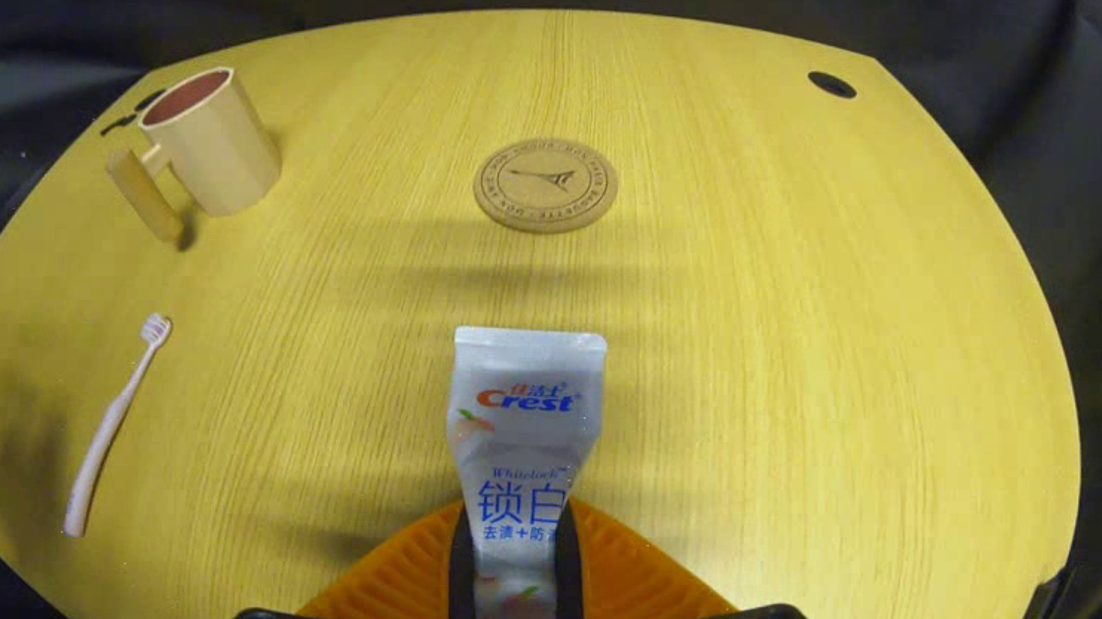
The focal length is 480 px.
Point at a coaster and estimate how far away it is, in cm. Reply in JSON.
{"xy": [545, 184], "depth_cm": 30.3}
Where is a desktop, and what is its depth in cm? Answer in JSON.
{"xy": [807, 376], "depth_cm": 21.0}
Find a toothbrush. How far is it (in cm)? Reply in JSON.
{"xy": [110, 428], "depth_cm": 21.7}
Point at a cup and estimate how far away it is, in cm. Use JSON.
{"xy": [214, 143], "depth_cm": 26.9}
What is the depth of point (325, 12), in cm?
49.7
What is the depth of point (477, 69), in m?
0.409
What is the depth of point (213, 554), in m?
0.182
